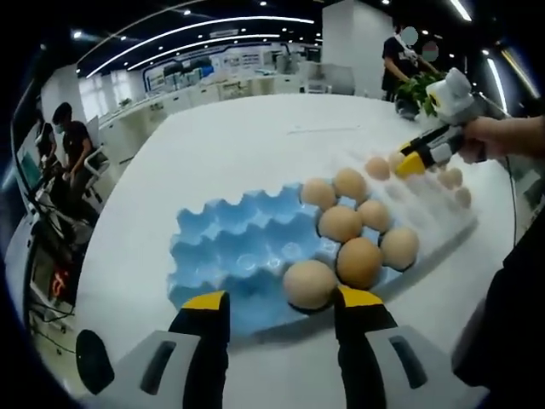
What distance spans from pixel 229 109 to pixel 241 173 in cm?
51.7

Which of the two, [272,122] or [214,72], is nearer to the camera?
[272,122]

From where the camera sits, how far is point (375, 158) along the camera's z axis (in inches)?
9.32

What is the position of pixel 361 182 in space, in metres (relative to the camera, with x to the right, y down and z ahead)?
(0.101, -0.030, 0.201)

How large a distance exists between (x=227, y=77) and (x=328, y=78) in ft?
4.843

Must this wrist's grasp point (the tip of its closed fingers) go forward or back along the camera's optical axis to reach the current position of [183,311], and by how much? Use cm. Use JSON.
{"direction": "back", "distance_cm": 4.8}

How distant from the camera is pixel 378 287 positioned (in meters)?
0.127

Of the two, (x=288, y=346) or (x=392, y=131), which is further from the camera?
(x=392, y=131)

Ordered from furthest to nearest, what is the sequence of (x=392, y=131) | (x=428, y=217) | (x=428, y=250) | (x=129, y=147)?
(x=129, y=147), (x=392, y=131), (x=428, y=217), (x=428, y=250)

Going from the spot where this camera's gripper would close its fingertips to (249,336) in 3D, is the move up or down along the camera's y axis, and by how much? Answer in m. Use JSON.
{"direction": "down", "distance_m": 0.062}

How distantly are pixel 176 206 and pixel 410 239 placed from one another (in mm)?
305

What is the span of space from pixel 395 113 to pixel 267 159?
0.859m

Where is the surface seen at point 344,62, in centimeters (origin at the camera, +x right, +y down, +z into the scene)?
(116.6, -255.7, 226.5)

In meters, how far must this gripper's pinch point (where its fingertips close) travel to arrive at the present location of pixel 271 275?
0.010

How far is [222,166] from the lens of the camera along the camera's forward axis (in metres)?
0.322

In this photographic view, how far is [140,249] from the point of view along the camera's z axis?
190mm

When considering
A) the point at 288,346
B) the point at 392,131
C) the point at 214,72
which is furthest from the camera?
the point at 214,72

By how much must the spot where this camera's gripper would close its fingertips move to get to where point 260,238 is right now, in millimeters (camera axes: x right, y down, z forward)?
(-14, -22, 41)

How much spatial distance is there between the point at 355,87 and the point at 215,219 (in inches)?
117.65

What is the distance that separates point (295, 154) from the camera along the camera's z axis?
13.60 inches

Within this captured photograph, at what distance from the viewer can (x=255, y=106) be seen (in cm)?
65.3

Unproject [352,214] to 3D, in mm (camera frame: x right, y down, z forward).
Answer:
(68, 6, 157)

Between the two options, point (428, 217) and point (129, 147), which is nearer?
point (428, 217)

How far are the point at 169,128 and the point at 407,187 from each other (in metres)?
0.761

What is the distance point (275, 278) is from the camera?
133 millimetres

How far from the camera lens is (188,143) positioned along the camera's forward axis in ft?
1.376

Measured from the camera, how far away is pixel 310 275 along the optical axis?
0.118 m
